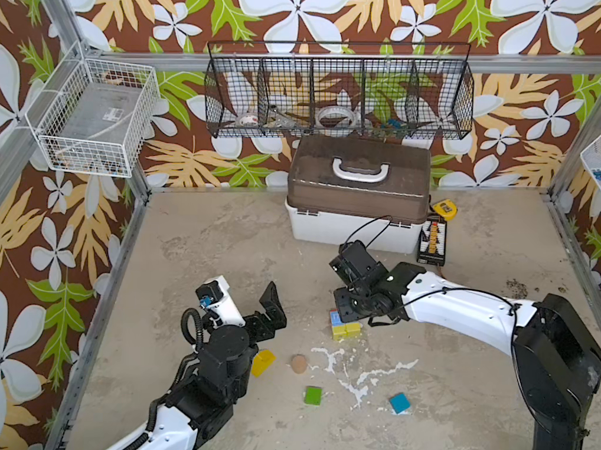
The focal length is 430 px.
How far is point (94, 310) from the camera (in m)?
1.038
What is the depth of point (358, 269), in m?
0.703
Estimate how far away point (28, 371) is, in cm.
79.3
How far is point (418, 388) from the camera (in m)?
0.882
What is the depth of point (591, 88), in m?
1.021
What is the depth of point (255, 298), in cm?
101.2
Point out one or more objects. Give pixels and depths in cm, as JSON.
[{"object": "green cube block", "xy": [313, 394], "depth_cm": 86.8}, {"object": "teal cube block", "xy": [400, 403], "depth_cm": 85.9}, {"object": "white wire basket", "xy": [98, 117], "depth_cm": 87.3}, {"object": "black wire basket", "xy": [313, 90], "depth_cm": 98.5}, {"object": "black battery holder", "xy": [433, 238], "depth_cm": 110.3}]
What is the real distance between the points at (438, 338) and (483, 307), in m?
0.423
